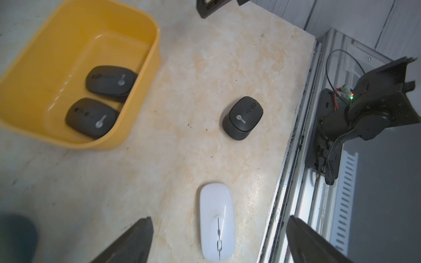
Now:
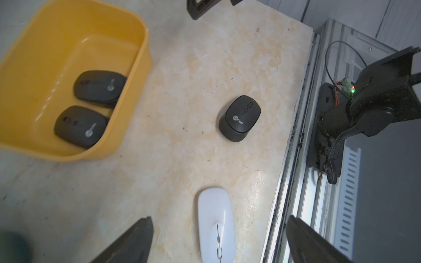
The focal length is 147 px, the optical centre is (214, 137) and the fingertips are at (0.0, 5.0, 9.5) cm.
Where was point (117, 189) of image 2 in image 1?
[123, 180]
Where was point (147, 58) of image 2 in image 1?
[157, 56]
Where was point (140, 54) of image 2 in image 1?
[151, 52]
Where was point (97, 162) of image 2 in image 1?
[104, 153]
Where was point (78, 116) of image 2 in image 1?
[89, 108]
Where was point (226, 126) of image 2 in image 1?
[229, 125]
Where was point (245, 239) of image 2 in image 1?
[244, 234]
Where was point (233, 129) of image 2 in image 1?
[236, 127]
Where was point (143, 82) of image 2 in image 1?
[151, 78]
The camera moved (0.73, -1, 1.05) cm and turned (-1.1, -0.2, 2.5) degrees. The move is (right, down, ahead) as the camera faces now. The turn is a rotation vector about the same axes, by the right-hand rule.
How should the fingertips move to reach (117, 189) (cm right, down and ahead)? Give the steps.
Match in image 1: (123, 180)
Lens distortion: small
With the camera's turn undone = (123, 180) rotated by (1.1, 0.2, -2.5) degrees = (126, 181)
Disparity in x = 126 - 117 = 9 px, too small to triangulate
Depth: about 23.3 cm
Right of the camera: about -15.3 cm
Down from the camera: about 7.7 cm
Offset = (right, down, depth) - fingertips = (-15.3, 7.7, 23.3) - (0.0, 5.0, 9.5) = (-15.3, 2.7, 13.8) cm
Between the fingers? no
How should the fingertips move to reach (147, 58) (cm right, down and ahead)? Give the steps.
Match in image 1: (157, 56)
Lens distortion: small
With the camera's turn undone = (157, 56) rotated by (1.1, 0.2, -2.5) degrees = (153, 55)
Disparity in x = 153 - 147 = 6 px, too small to triangulate
Depth: about 25.3 cm
Right of the camera: about -11.5 cm
Down from the camera: about -12.8 cm
Offset = (right, down, depth) - fingertips = (-11.5, -12.8, 25.3) - (0.0, 5.0, 9.5) = (-11.5, -17.8, 15.8) cm
Between the fingers? no
